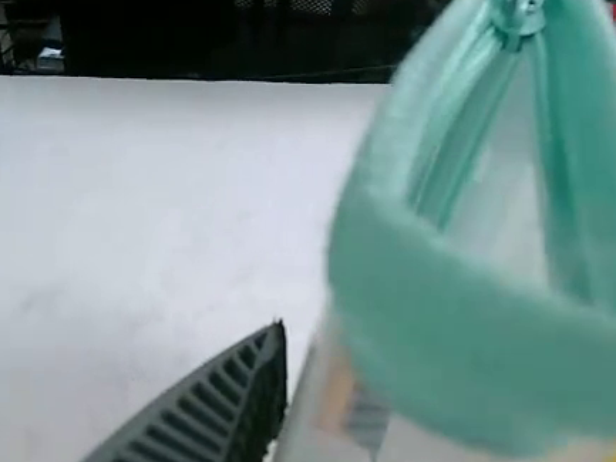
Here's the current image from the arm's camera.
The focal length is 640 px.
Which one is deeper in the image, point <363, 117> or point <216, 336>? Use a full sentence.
In this photo, of point <216, 336> and point <363, 117>, the more distant one is point <363, 117>.
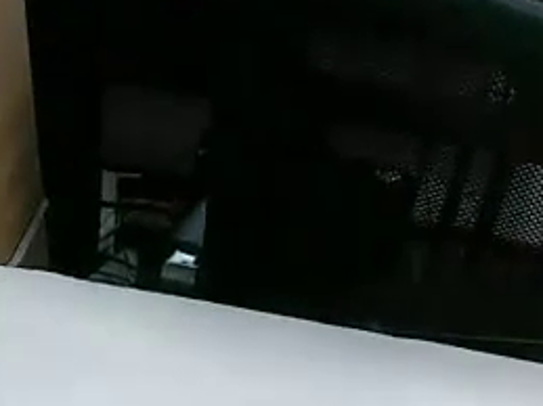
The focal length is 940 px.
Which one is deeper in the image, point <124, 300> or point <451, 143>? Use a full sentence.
In this photo, of point <451, 143> and point <124, 300>, the more distant one is point <451, 143>.
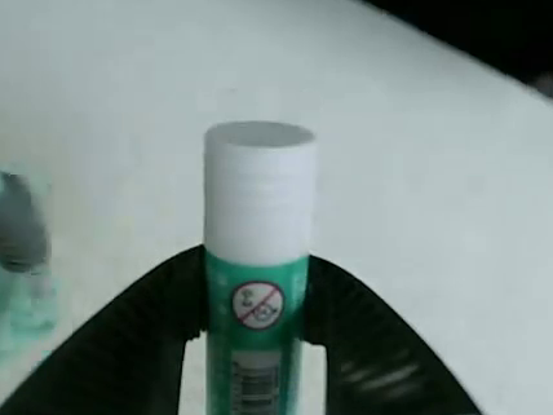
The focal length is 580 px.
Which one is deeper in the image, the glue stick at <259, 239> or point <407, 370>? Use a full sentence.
In this photo, of point <407, 370> and the glue stick at <259, 239>, the more distant one is the glue stick at <259, 239>.
